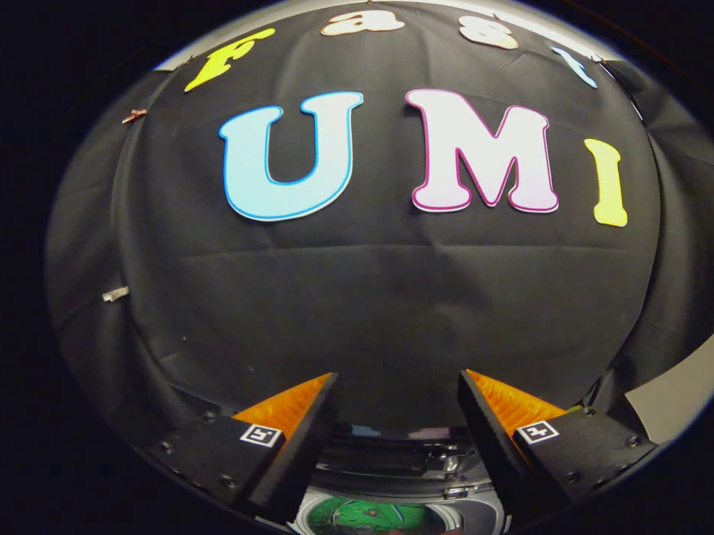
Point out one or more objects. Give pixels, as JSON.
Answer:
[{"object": "pale grey panel", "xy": [684, 387]}]

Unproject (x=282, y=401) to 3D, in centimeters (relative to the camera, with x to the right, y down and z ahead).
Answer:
(-4.3, 7.9, 10.6)

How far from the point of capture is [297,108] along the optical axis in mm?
402

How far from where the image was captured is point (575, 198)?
0.392 meters

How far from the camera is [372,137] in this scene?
413 mm

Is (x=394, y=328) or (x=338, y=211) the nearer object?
(x=338, y=211)

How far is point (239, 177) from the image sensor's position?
449 millimetres

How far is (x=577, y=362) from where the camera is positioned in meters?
0.494

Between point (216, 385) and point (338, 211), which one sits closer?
point (338, 211)

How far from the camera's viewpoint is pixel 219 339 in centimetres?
55.5

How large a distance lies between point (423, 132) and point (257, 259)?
17.64 inches

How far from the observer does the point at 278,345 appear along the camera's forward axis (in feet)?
1.776

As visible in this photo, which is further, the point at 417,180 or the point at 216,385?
the point at 216,385

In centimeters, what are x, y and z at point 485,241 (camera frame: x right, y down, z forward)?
(25.8, -6.5, 44.5)

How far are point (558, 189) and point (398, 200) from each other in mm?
389

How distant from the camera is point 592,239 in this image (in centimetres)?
41.0

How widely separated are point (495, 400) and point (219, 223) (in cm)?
57.4

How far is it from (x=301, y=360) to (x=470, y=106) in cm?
77.2
